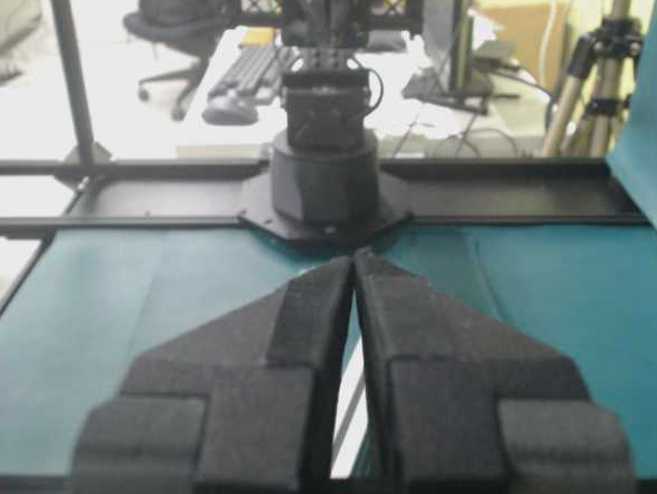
Operator: How far into the scene is pixel (618, 290), counting from the camera? In mm, please. Number only.
Robot: 703
Operator: How far from the camera would you say pixel (626, 392) is? In mm, please. Number only.
Robot: 574
Operator: What depth would a depth sensor at the camera report for pixel (528, 105)? In mm, please. Number only.
Robot: 1394
Operator: Is the camera more than 1400 mm away from pixel (71, 386)?
Robot: no
Operator: Length of the straight line joining pixel (528, 105) and pixel (618, 290)? In mm, please. Number only.
Robot: 767
Operator: Depth of pixel (541, 29) from the viewer? In mm, please. Number only.
Robot: 2213
